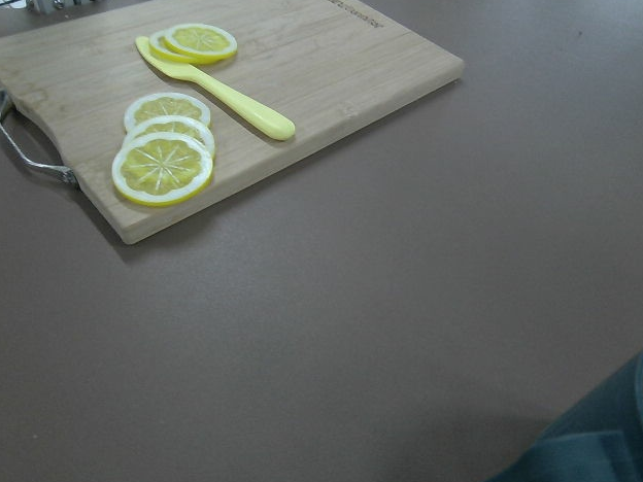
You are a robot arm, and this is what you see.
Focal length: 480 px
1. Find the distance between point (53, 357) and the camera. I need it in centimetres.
23.3 centimetres
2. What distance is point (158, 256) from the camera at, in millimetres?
278 millimetres
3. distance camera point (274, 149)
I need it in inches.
12.8 inches
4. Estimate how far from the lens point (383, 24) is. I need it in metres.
0.458 metres
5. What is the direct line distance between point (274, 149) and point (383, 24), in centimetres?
21.8 centimetres
